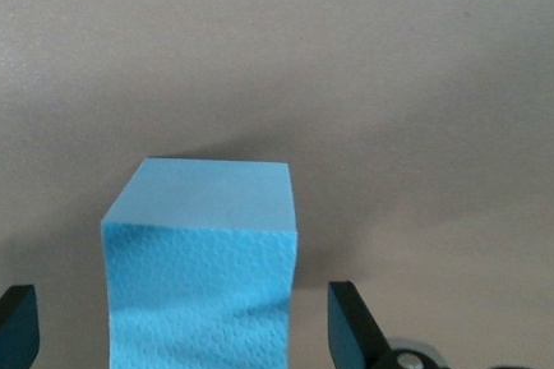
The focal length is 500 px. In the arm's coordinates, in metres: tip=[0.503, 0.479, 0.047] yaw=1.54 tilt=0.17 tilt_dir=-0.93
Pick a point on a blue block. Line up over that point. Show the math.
Blue block: pixel (201, 238)
Going straight down, the gripper lands at: (183, 292)
Offset right in the image ~ 0.009 m
Offset up in the image ~ 0.029 m
Image right, in the arm's axes = (cos(yaw), sin(yaw)) = (cos(1.54), sin(1.54)) = (0.031, 1.000)
Image up, in the arm's axes = (-sin(yaw), cos(yaw)) = (-1.000, 0.031)
Move = offset right * image right + offset up * image up = 0.009 * (0.031, 1.000) + 0.029 * (-1.000, 0.031) = (-0.029, 0.010) m
Target = tip + move = (0.503, 0.479) + (-0.029, 0.010) = (0.474, 0.489) m
Distance to move = sqrt((-0.029)**2 + 0.010**2) = 0.031 m
Already lined up (within 0.02 m)? 0.031 >= 0.02, so no
